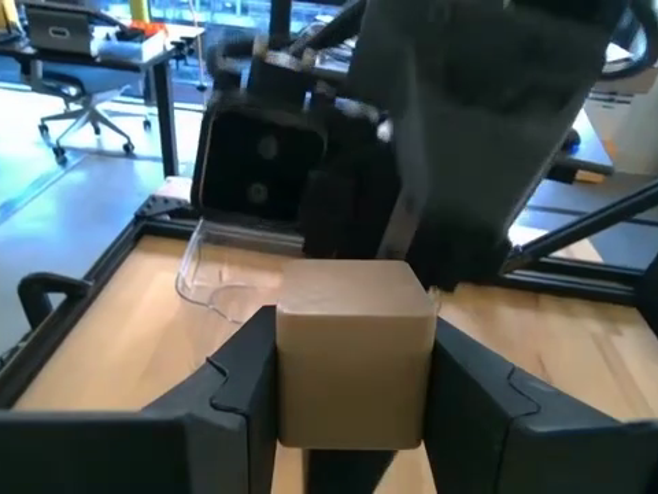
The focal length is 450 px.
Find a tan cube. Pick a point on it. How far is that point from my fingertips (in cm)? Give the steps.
Where the fingertips would meet: pixel (351, 328), depth: about 11.0 cm
Tan cube: pixel (354, 349), depth: about 8.2 cm
Forward = object depth - fingertip depth = 8.2 - 11.0 = -2.8 cm
Right of the fingertips: about -0.2 cm
Down from the fingertips: about -0.1 cm
Total distance = sqrt(forward^2 + right^2 + down^2) = sqrt((-2.8)^2 + (-0.2)^2 + (-0.1)^2) = 2.8 cm
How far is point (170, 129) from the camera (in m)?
2.14
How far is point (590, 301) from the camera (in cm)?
62.8
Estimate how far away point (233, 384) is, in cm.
6.6
